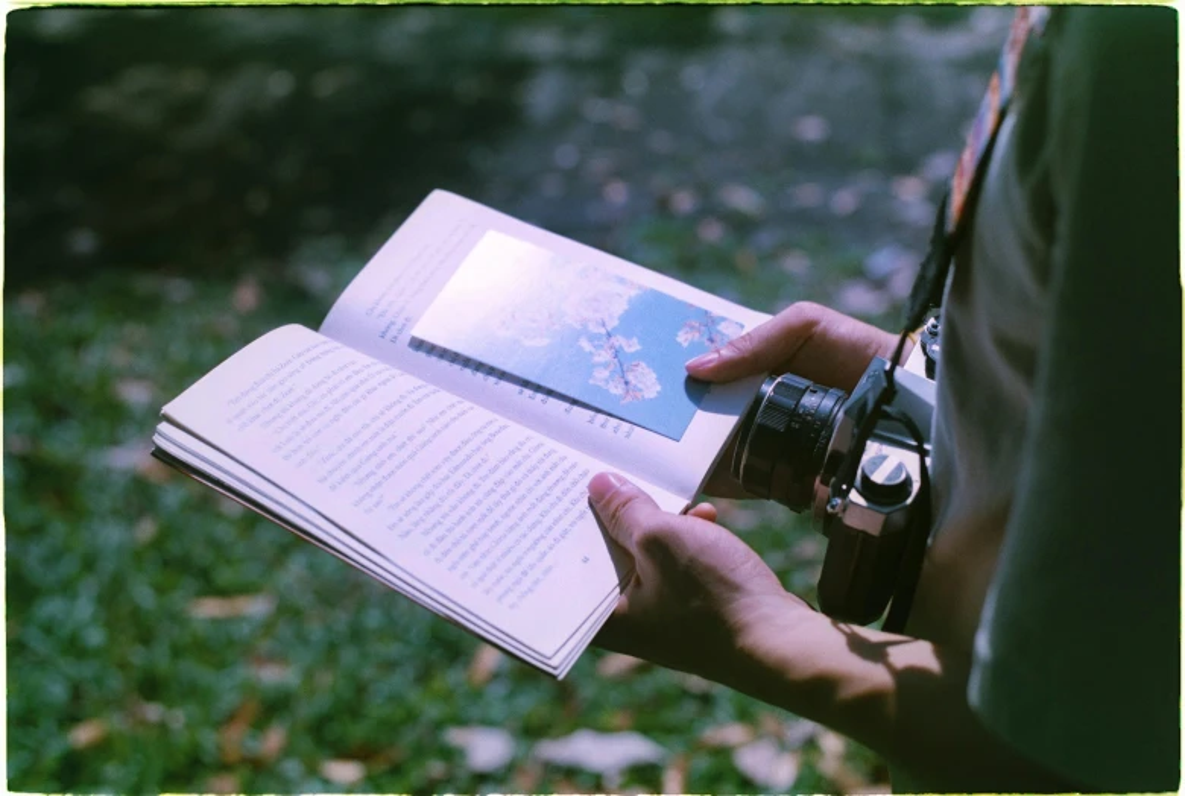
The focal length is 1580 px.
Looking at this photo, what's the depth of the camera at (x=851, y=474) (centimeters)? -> Around 60.0 cm
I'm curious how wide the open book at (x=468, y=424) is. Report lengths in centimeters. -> Around 24.6 cm
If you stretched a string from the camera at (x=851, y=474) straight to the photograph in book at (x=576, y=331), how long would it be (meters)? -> Around 0.159 m
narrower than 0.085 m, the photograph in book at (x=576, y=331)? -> Yep
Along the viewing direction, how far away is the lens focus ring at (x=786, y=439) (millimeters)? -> Around 641 mm
